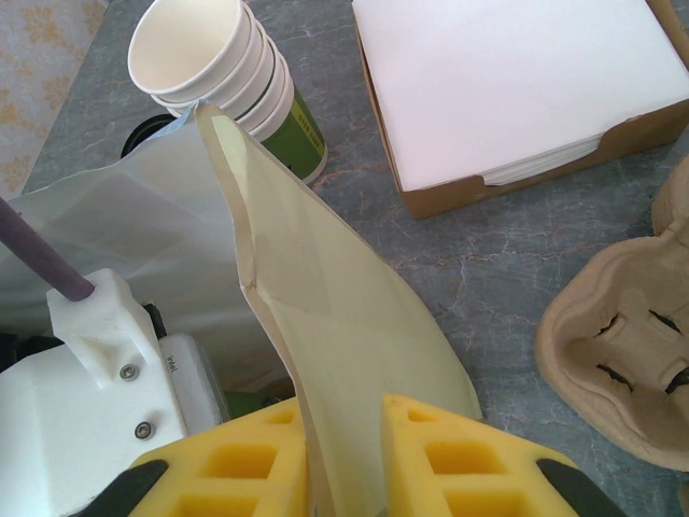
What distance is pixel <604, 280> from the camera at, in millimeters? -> 234 millimeters
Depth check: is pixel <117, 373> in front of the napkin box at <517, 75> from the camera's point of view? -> yep
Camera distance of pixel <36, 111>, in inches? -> 25.2 inches
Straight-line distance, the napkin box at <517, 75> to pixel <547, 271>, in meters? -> 0.149 meters
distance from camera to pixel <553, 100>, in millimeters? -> 300 millimeters
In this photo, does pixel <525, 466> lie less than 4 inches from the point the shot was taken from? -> yep
